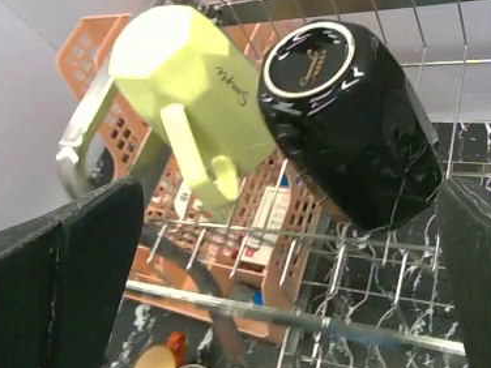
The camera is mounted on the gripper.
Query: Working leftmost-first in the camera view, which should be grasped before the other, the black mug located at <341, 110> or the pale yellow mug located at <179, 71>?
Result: the pale yellow mug
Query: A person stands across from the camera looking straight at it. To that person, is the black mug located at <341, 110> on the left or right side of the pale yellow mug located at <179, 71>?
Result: left
